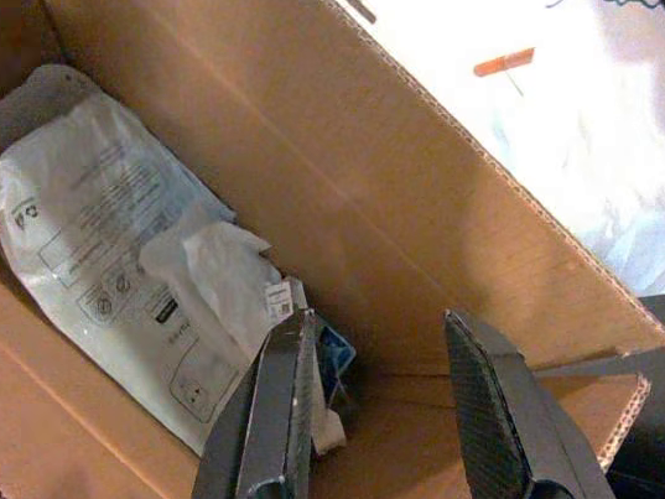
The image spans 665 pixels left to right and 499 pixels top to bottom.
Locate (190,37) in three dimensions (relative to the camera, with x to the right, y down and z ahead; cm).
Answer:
(-7.2, -10.7, 25.8)

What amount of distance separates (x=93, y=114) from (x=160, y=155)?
0.06m

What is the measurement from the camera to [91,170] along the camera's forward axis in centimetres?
36.6

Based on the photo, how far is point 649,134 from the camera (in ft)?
1.21

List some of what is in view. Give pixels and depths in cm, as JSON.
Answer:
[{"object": "small blue-marked packet", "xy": [331, 352], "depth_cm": 45.1}]

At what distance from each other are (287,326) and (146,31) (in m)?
0.25

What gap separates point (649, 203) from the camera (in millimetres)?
380

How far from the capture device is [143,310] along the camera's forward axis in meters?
0.36

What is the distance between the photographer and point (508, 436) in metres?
0.07

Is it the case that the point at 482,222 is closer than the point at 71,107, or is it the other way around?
the point at 482,222

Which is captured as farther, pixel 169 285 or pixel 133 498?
pixel 169 285

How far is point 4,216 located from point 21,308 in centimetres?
5.7

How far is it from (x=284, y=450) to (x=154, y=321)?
321 millimetres

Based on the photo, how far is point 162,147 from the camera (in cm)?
40.4

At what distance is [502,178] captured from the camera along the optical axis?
175 mm

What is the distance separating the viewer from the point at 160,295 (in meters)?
0.37

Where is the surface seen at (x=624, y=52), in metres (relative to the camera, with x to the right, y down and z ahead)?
(0.220, -0.148, 0.378)

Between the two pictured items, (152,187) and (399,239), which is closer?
(399,239)
